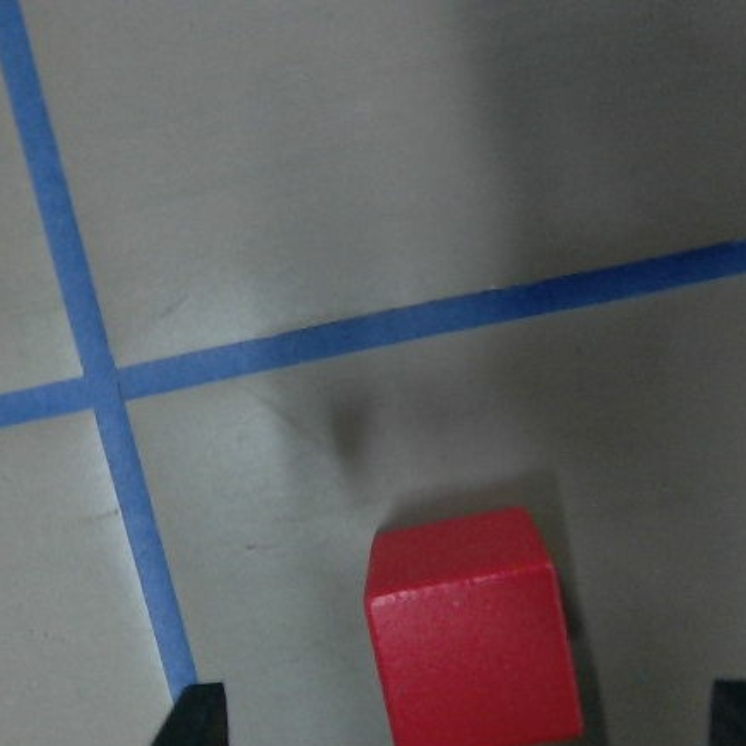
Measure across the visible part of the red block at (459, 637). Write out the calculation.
True span ≈ 4.8 cm
Edges: (376, 653), (564, 619)
Span in pixels = sqrt((564 - 376)^2 + (653 - 619)^2) = 191 px
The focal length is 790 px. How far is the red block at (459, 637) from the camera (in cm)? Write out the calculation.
Depth = focal length * true span / span in pixels = 790 * 4.8 / 191 = 19.9 cm
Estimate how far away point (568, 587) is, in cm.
24.6
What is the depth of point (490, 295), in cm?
23.1
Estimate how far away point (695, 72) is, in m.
0.22
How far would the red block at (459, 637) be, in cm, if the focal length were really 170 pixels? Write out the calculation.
Depth = focal length * true span / span in pixels = 170 * 4.8 / 191 = 4.3 cm
